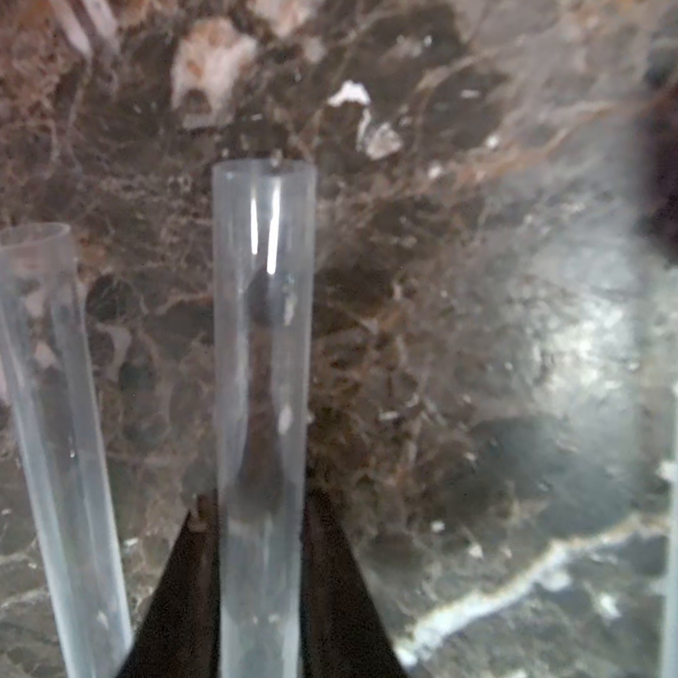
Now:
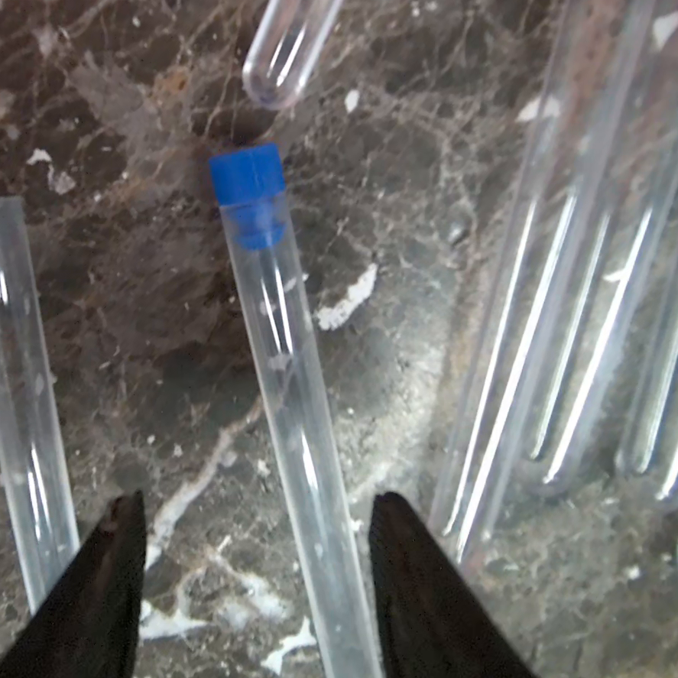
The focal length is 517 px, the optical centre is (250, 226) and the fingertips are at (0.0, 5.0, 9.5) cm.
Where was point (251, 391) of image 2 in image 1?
[624, 504]
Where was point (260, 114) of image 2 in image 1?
out of view
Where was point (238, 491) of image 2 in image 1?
[556, 625]
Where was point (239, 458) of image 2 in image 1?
[573, 583]
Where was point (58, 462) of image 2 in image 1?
[292, 519]
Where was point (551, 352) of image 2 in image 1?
out of view
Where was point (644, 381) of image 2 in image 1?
out of view
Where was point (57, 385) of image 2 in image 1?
[313, 427]
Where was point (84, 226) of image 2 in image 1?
[403, 213]
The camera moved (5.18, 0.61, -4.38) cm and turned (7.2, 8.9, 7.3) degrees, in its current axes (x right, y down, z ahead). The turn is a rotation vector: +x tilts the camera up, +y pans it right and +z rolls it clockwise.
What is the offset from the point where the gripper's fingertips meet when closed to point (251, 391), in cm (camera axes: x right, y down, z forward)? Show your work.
Same point in image 1: (624, 504)
Lens distortion: small
Corrected for the turn = (624, 504) rotated by (-7.2, -8.9, -7.3) degrees = (568, 515)
Parallax in x = 568 - 251 = 317 px
Pixels from centre = 568 - 250 = 318 px
Depth = (focal length × move right - pixels from centre × move ahead) / parallax = (517 × 5.18 - 318 × (-4.38)) / 317 = (2678.06 - (-1392.84)) / 317 = 4070.9 / 317 = 12.8 cm
Right of the camera ≈ 0.0 cm
Down from the camera ≈ 3.8 cm
Offset = (right, down, depth) - fingertips = (0.0, 3.8, 12.8) - (0.0, 5.0, 9.5) = (0.0, -1.2, 3.3) cm
Between the fingers? no
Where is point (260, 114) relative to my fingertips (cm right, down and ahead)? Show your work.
Same point in image 1: out of view, so can't triangulate
Depth ≈ 11.9 cm
Right of the camera ≈ 0.2 cm
Down from the camera ≈ -2.4 cm
Offset = (right, down, depth) - fingertips = (0.2, -2.4, 11.9) - (0.0, 5.0, 9.5) = (0.2, -7.4, 2.4) cm
Between the fingers? no
